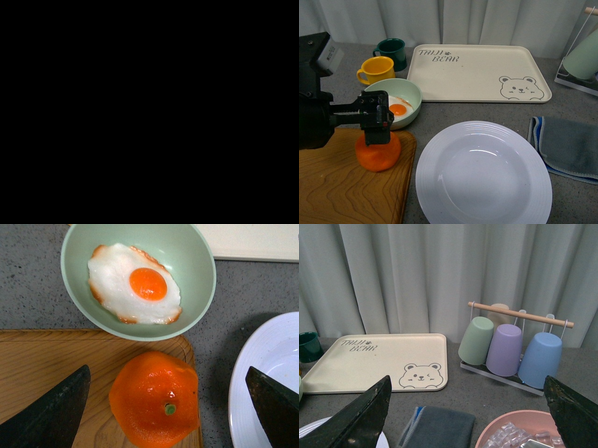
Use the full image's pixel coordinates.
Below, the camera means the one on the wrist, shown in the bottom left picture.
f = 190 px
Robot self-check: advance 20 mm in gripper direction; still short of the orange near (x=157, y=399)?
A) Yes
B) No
B
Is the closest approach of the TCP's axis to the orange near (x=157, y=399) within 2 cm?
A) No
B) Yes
A
